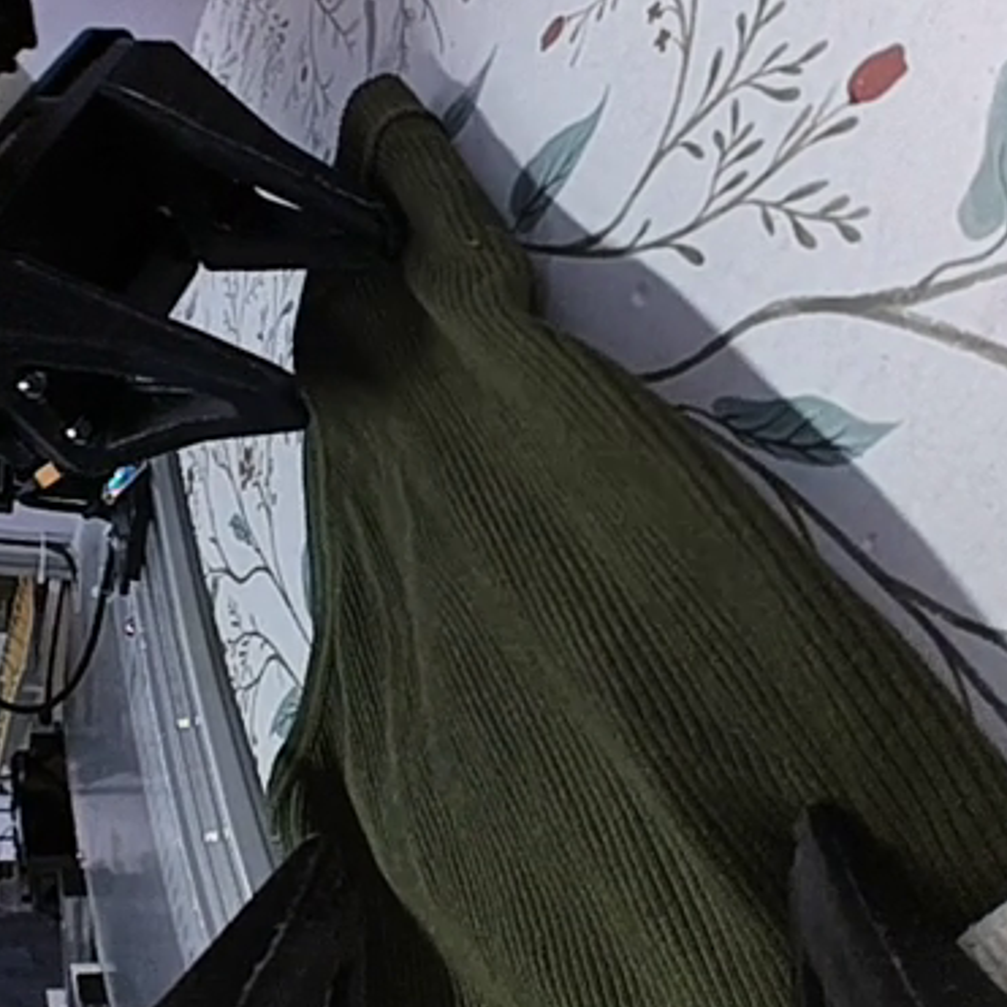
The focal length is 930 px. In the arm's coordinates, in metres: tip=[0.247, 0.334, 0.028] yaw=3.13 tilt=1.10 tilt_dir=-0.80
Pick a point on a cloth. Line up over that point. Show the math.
Cloth: pixel (593, 685)
Spot straight below the gripper: (698, 845)
Offset right in the image ≈ -0.020 m
Offset up in the image ≈ 0.020 m
Image right, in the arm's axes = (cos(yaw), sin(yaw)) = (cos(3.13), sin(3.13)) = (-1.000, 0.012)
Image up, in the arm's axes = (-sin(yaw), cos(yaw)) = (-0.012, -1.000)
Move = offset right × image right + offset up × image up = -0.020 × (-1.000, 0.012) + 0.020 × (-0.012, -1.000) = (0.020, -0.020) m
Target = tip + move = (0.247, 0.334) + (0.020, -0.020) = (0.267, 0.314) m
Distance to move = √(0.020² + (-0.020)²) = 0.028 m
Lined up already (within 0.02 m)? 0.028 ≥ 0.02, so no
